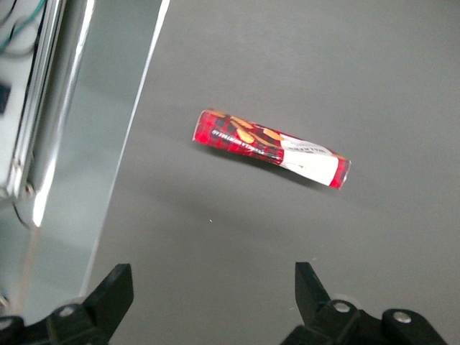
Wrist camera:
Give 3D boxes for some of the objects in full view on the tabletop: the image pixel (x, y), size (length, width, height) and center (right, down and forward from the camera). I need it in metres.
red plaid cookie package: [218, 129], [0.209, 0.047, 0.115], [0.059, -0.041, 0.413] m

